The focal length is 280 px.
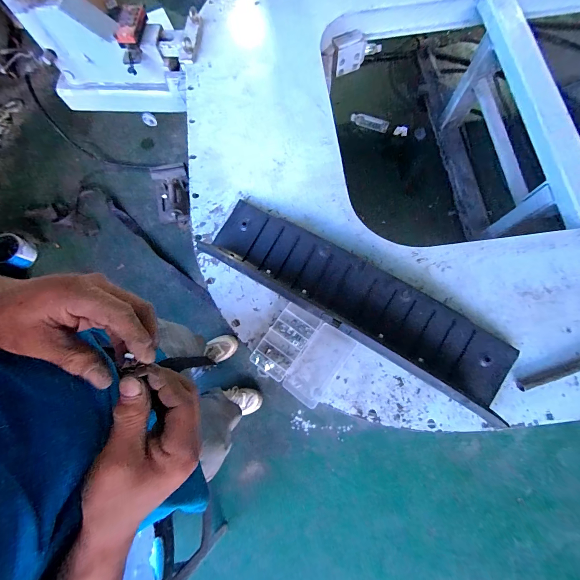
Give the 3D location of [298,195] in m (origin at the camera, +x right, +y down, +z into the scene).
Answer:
(0.027, -0.300, 0.890)

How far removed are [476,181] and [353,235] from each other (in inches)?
42.84

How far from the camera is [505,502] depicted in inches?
47.24

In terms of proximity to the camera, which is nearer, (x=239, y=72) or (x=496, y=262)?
(x=496, y=262)

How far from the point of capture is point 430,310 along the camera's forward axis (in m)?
0.732

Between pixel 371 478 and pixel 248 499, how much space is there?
518 mm

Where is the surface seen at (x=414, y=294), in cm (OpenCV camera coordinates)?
(32.7, 1.2, 74.0)

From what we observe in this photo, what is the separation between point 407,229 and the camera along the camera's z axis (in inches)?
59.92

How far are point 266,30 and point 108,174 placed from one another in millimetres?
1094

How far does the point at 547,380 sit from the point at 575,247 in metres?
0.416

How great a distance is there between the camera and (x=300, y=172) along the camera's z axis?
0.921 m

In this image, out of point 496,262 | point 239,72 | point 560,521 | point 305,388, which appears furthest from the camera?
point 560,521

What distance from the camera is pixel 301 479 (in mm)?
1185

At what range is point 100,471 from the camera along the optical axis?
0.200m

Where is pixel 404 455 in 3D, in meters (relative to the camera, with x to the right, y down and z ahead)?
(0.486, 0.703, 1.194)

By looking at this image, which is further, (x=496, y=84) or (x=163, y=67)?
(x=496, y=84)

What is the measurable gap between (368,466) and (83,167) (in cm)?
213.1

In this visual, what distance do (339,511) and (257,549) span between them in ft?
1.181

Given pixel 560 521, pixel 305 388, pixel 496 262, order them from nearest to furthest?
pixel 305 388 < pixel 496 262 < pixel 560 521

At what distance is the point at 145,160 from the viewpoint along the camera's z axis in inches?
65.08

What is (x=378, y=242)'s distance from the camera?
0.842 m

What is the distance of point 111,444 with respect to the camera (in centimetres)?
20.7

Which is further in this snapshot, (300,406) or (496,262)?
(300,406)
